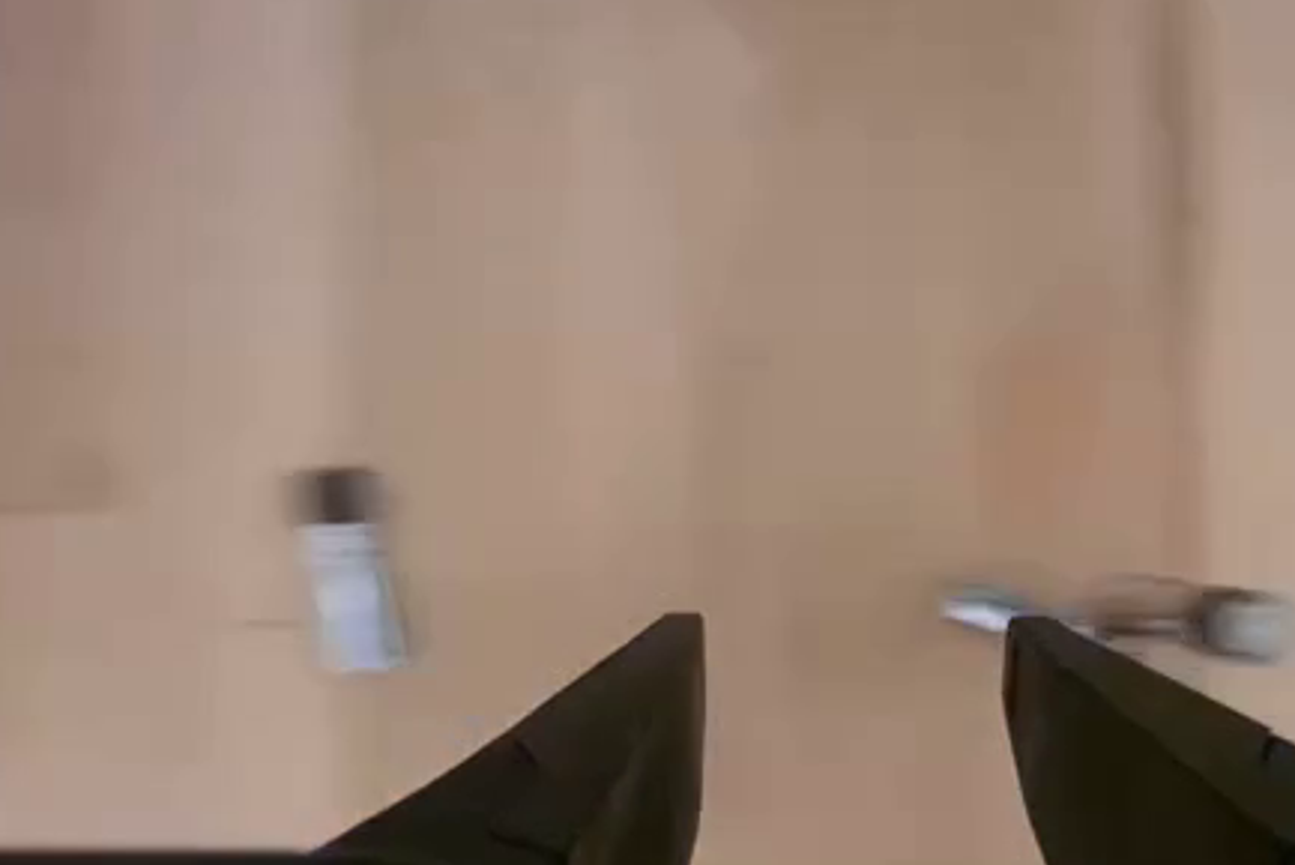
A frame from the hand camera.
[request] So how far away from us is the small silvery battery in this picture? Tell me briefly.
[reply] 0.204 m from the camera.
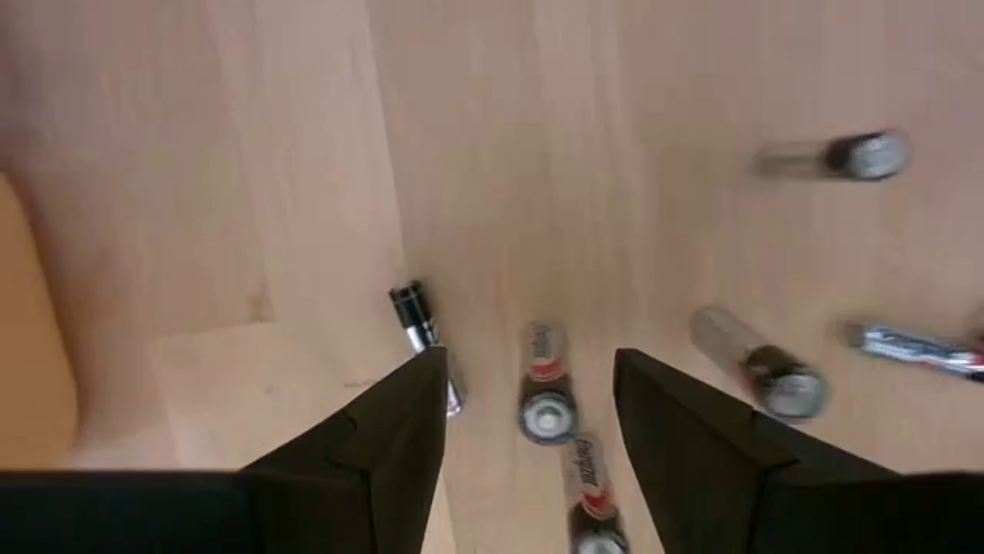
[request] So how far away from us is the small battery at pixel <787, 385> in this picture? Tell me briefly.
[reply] 0.104 m from the camera.
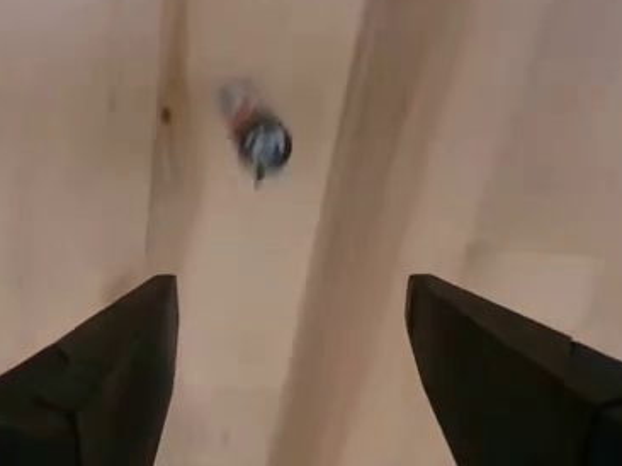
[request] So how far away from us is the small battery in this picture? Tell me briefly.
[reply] 0.144 m from the camera.
